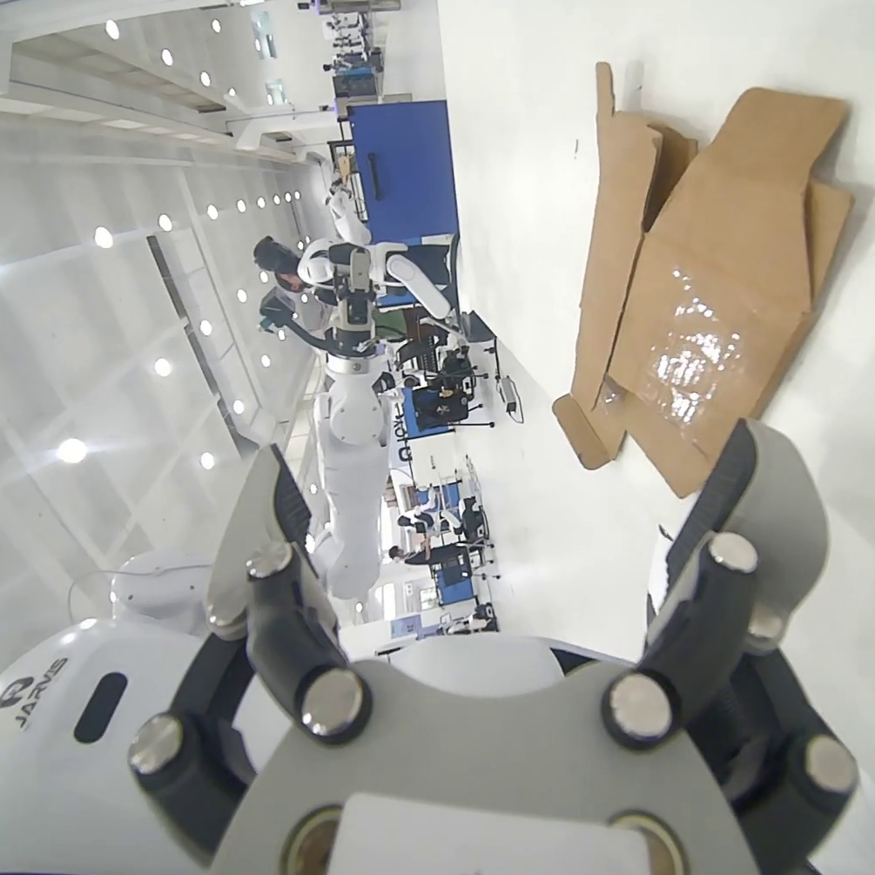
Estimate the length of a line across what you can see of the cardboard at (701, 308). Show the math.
True size ≈ 16.3 cm
Edges: (678, 493), (726, 119)
Size in pixels = sqrt((726 - 678)^2 + (493 - 119)^2) = 377 px
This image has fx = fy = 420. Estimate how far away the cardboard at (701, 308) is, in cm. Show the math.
Depth = focal length * true size / size in pixels = 420 * 16.3 / 377 = 18.2 cm
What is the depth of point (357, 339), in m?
0.553
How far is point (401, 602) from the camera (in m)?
5.825
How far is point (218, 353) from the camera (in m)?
5.702
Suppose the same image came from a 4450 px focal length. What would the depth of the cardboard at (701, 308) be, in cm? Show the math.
Depth = focal length * true size / size in pixels = 4450 * 16.3 / 377 = 192.4 cm
